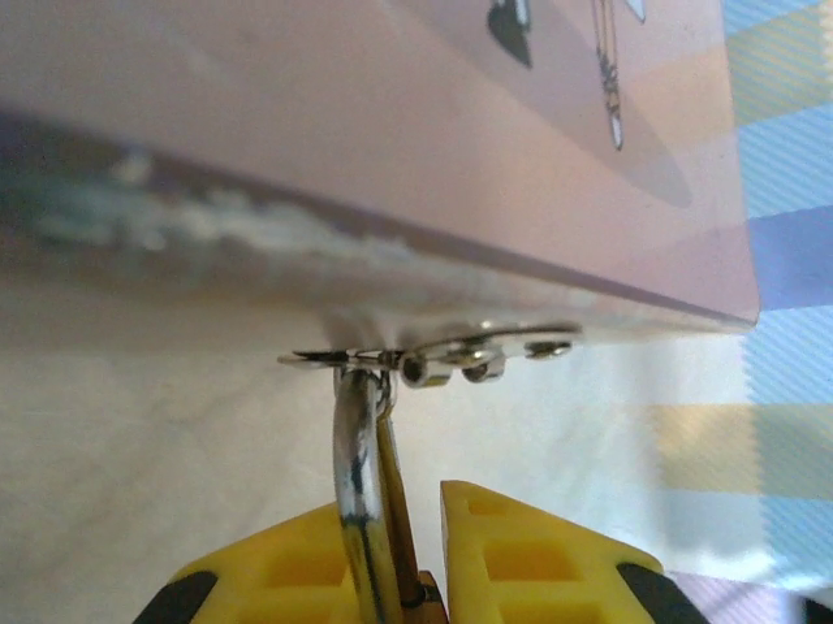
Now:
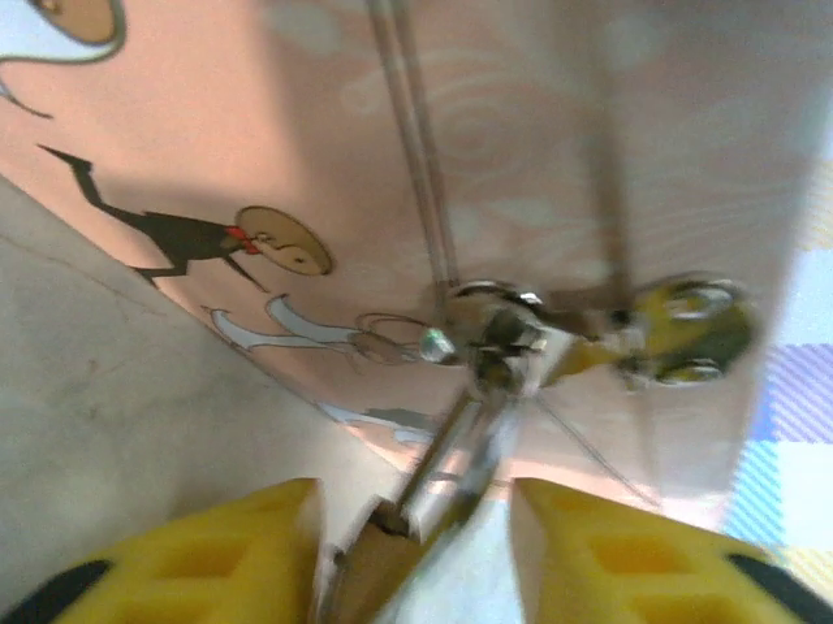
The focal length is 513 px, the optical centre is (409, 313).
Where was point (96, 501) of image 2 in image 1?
[193, 474]
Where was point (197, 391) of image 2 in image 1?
[246, 385]
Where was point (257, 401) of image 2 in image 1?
[295, 379]
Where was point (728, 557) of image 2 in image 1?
on the gripper
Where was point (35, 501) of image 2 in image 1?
[155, 481]
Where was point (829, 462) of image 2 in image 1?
out of view
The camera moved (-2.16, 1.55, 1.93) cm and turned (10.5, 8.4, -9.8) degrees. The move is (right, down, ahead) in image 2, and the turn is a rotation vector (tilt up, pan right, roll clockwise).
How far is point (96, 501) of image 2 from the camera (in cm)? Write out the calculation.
In image 1: (193, 474)
Lens distortion: small
Without the rotation = (193, 474) rotated by (-10.5, -8.4, 9.8) degrees = (39, 550)
Parallax in x = 39 − 96 = -57 px
Pixels from centre = 39 − 409 = -370 px
Depth = (focal length × move right − pixels from centre × move ahead) ÷ parallax = (513 × (-2.16) − (-370) × 1.93) ÷ (-57) = (-1108.08 − (-714.1)) ÷ (-57) = -393.98 ÷ (-57) = 6.9 cm
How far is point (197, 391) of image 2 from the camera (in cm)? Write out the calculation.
In image 1: (246, 385)
Lens distortion: small
Without the rotation = (246, 385) rotated by (-10.5, -8.4, 9.8) degrees = (130, 453)
Parallax in x = 130 − 197 = -67 px
Pixels from centre = 130 − 409 = -279 px
Depth = (focal length × move right − pixels from centre × move ahead) ÷ parallax = (513 × (-2.16) − (-279) × 1.93) ÷ (-67) = (-1108.08 − (-538.47)) ÷ (-67) = -569.61 ÷ (-67) = 8.5 cm
